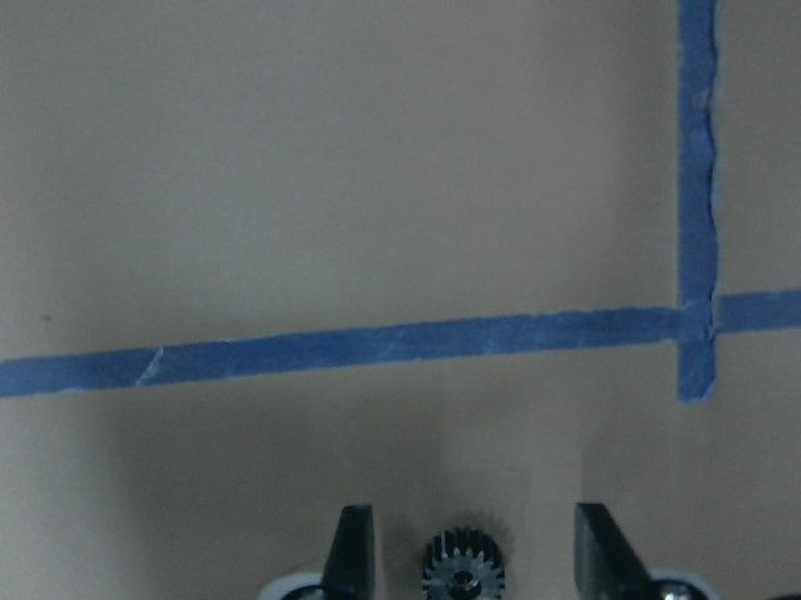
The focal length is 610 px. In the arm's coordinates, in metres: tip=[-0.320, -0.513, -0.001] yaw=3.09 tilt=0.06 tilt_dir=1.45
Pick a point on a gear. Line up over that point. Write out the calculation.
Gear: pixel (464, 574)
Where the gripper would land: (471, 526)
Gap right in the image ≈ -0.002 m
Gap up in the image ≈ -0.013 m
Image right, in the arm's axes = (cos(yaw), sin(yaw)) = (cos(3.09), sin(3.09)) = (-0.999, 0.052)
Image up, in the arm's axes = (-sin(yaw), cos(yaw)) = (-0.052, -0.999)
Move = gap right * image right + gap up * image up = -0.002 * (-0.999, 0.052) + (-0.013) * (-0.052, -0.999) = (0.003, 0.013) m
Target = tip + move = (-0.320, -0.513) + (0.003, 0.013) = (-0.317, -0.500) m
Distance to move = sqrt(0.003^2 + 0.013^2) = 0.013 m
Lined up to begin with (within 0.02 m)? 0.013 < 0.02, so yes
